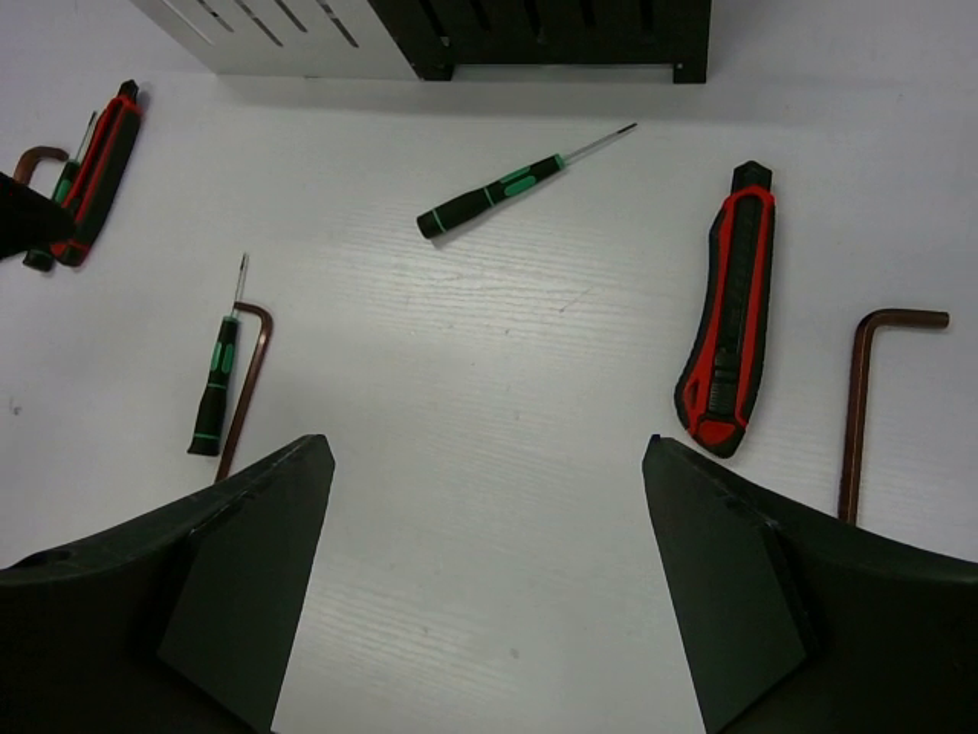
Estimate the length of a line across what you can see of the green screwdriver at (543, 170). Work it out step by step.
Real size ≈ 14.6 cm
Endpoints: (421, 229), (636, 126)
Apparent size = sqrt((636 - 421)^2 + (229 - 126)^2) = 238 px
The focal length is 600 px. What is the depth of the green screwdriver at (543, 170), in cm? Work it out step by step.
Depth = focal length * real size / apparent size = 600 * 14.6 / 238 = 36.8 cm
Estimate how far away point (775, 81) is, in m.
0.343
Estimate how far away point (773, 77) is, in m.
0.343
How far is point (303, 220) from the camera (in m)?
0.427
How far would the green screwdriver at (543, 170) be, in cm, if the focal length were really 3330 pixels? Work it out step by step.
Depth = focal length * real size / apparent size = 3330 * 14.6 / 238 = 204.3 cm
